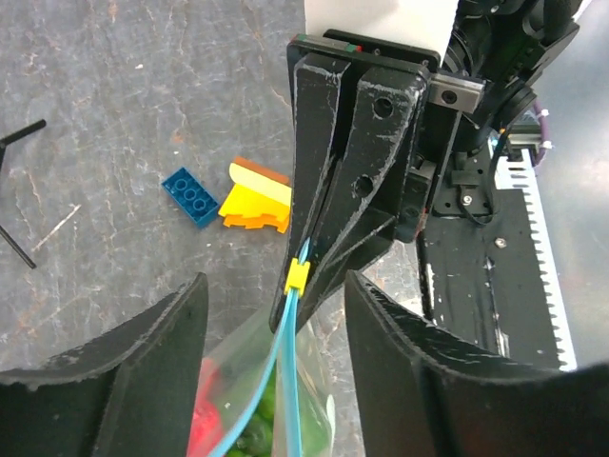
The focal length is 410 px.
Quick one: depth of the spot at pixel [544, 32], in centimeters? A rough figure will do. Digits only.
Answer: 25
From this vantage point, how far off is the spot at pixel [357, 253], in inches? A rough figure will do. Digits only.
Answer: 8
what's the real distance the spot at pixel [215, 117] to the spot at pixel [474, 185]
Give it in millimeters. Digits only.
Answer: 303
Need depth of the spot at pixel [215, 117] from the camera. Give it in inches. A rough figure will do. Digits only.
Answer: 19
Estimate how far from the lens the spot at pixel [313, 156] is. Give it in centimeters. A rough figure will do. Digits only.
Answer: 18
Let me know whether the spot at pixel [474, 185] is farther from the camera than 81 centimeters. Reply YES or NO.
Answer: NO
